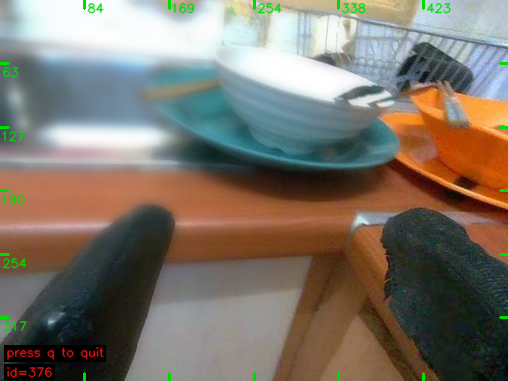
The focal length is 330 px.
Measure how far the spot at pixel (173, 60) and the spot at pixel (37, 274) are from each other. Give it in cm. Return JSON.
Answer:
{"answer_cm": 49.6}
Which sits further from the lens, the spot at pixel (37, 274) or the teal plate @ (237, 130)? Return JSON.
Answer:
{"answer": "teal plate @ (237, 130)"}
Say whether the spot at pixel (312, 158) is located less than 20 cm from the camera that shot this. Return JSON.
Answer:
{"answer": false}
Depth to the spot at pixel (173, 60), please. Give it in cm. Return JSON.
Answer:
{"answer_cm": 58.8}
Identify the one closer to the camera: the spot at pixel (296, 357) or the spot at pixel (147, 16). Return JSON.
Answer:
{"answer": "spot at pixel (296, 357)"}
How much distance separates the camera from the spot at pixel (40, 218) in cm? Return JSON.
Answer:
{"answer_cm": 17.7}
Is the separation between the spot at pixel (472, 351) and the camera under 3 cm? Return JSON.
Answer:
{"answer": false}
